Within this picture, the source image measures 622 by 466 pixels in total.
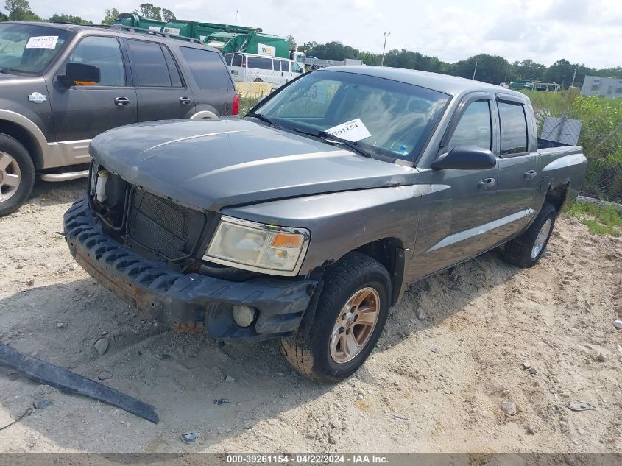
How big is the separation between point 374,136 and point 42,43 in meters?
4.09

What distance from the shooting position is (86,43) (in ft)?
19.2

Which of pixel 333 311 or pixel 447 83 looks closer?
pixel 333 311

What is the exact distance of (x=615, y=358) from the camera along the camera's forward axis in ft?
14.3

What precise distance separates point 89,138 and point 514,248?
4.89m

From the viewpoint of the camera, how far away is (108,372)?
3.14 m

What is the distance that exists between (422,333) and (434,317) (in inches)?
14.0

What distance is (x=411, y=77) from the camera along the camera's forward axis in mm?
4199

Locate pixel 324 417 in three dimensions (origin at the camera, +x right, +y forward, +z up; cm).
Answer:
(8, 309, -107)

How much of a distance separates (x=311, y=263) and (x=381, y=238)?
65cm

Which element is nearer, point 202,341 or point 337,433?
point 337,433

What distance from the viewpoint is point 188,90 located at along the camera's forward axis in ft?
22.3

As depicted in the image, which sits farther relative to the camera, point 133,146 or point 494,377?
point 494,377

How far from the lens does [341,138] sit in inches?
146

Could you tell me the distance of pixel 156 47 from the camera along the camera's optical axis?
657 centimetres

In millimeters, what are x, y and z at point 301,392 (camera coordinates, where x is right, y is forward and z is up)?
(-59, 3277, -986)

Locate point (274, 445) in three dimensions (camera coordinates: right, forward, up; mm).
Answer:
(-191, 2801, -1123)

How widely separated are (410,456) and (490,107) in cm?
288

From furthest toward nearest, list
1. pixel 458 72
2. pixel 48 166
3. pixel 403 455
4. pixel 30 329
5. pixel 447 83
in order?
pixel 458 72, pixel 48 166, pixel 447 83, pixel 30 329, pixel 403 455

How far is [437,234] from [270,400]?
1646mm

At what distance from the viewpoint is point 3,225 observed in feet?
16.6

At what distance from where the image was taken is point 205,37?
2459 cm

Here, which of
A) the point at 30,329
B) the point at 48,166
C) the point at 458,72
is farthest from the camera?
the point at 458,72
